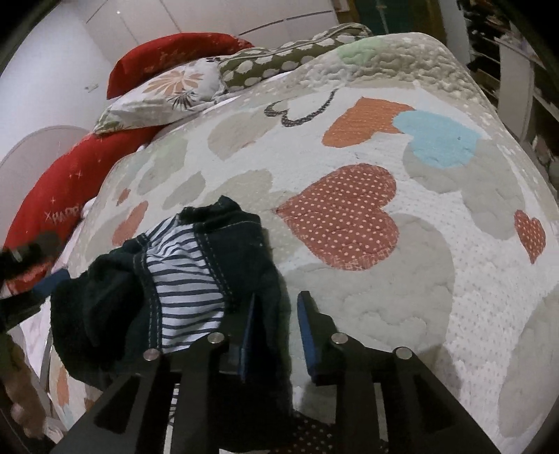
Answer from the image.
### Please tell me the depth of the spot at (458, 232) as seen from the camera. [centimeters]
It's about 10.4 centimeters away.

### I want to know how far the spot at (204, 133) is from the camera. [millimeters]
324 millimeters, roughly.

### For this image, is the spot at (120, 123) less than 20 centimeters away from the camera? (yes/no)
No

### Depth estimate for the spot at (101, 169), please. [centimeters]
Somewhere near 47.7 centimeters.

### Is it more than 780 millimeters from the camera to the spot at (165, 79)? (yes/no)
No

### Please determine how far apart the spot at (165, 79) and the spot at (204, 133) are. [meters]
~0.395 meters

